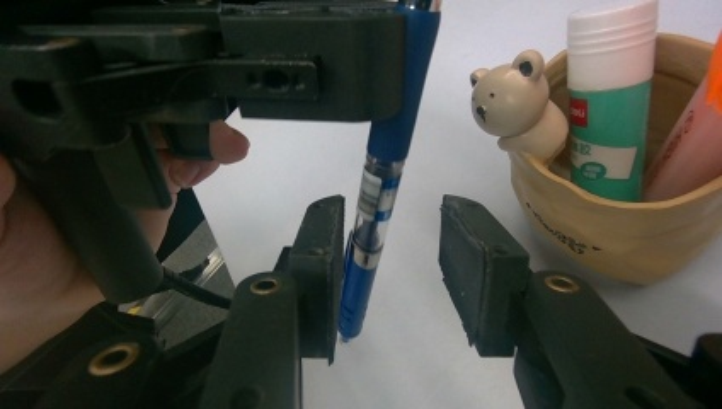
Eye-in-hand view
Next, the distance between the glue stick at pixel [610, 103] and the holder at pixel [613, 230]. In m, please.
roughly 0.044 m
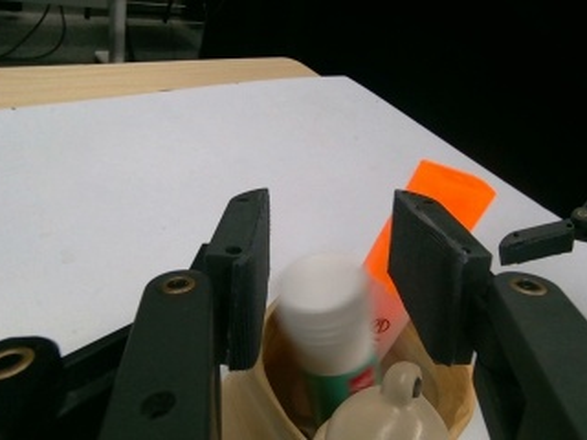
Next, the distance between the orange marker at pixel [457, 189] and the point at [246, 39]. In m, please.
roughly 1.149 m
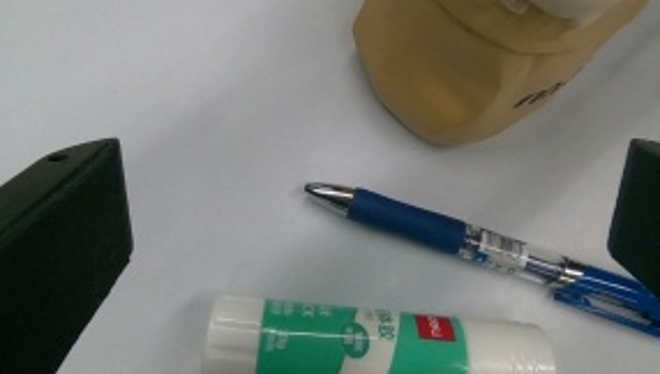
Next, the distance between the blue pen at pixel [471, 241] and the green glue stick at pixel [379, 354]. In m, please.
roughly 0.051 m
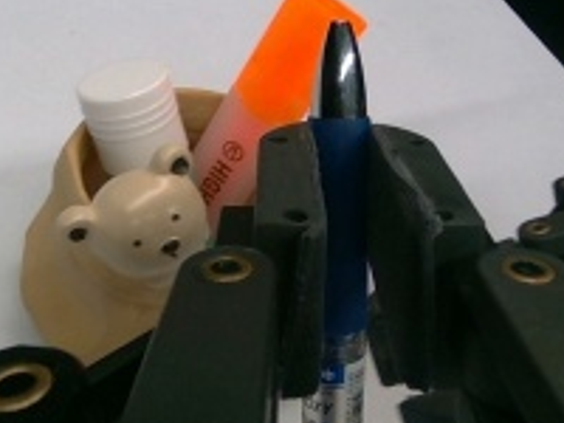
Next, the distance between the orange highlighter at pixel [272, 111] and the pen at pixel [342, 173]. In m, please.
roughly 0.095 m
